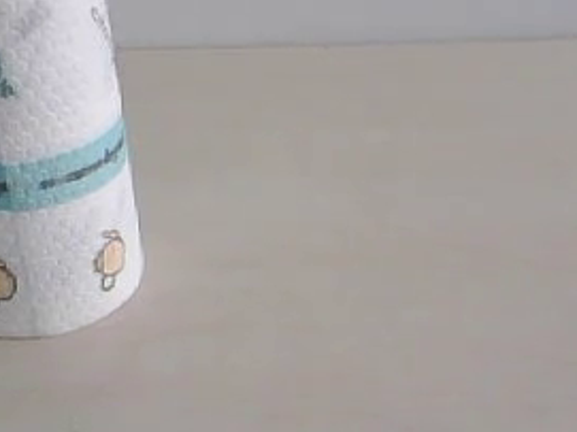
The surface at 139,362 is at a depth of 41.5 cm.
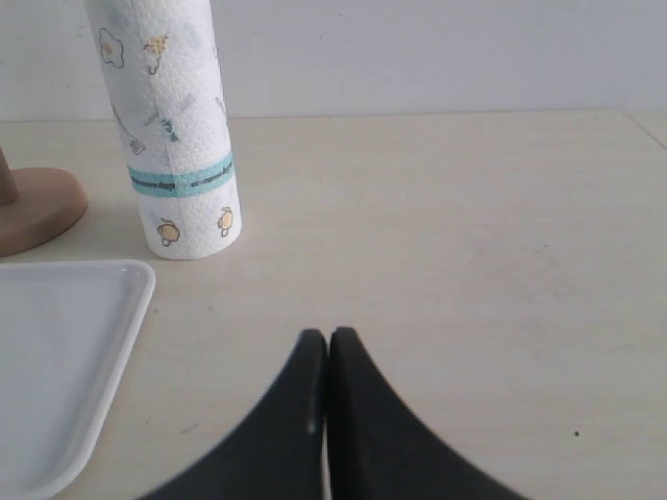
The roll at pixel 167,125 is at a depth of 36.2 cm.
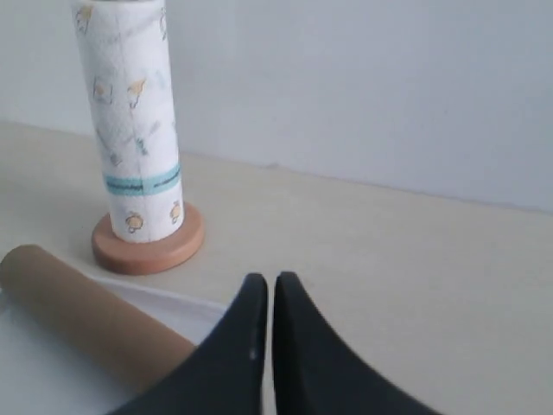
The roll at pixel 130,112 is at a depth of 40.4 cm.
